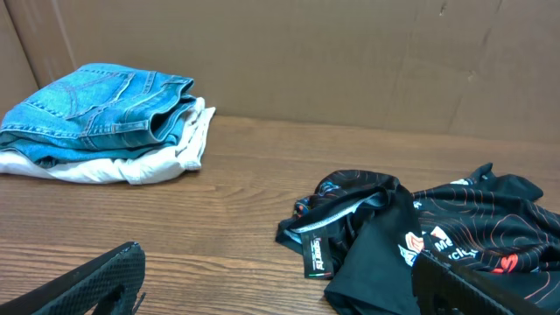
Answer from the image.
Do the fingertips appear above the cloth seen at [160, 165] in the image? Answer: no
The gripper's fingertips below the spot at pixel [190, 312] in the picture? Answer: no
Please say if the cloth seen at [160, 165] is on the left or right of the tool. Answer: left
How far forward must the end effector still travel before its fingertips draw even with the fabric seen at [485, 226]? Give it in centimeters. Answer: about 20.2 centimeters
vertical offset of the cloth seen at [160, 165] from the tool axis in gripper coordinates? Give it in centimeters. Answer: 10.2 centimeters down
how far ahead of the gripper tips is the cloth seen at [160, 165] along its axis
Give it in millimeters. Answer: about 262 millimeters
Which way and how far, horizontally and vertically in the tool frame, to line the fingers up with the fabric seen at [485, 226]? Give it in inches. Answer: 9.8 inches to the right and 6.0 inches down
